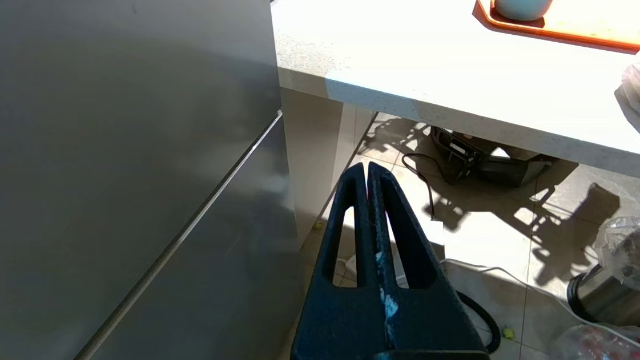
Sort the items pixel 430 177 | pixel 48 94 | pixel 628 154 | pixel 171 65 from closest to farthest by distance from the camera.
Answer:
pixel 48 94
pixel 171 65
pixel 628 154
pixel 430 177

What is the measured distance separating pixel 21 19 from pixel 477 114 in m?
0.510

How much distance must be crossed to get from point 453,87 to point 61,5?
501 millimetres

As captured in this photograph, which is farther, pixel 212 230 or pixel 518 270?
pixel 518 270

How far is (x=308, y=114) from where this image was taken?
0.950 m

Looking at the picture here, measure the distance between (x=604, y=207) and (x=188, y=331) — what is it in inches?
62.12

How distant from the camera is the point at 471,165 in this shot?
140.8cm

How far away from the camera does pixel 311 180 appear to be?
3.652ft

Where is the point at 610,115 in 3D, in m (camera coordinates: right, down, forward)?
(0.426, -0.095, 0.529)

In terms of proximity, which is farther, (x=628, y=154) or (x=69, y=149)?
(x=628, y=154)

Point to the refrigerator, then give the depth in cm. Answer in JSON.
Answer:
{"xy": [111, 152], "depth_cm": 32.7}

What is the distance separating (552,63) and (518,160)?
77.5 cm

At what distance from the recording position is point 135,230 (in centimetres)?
38.0

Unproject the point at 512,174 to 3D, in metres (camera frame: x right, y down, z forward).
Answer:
(0.732, -0.023, 1.390)

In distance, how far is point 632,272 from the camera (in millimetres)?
915

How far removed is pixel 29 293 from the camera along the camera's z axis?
0.293 m

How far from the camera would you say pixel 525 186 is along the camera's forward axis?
4.901ft

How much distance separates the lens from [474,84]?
1.928ft
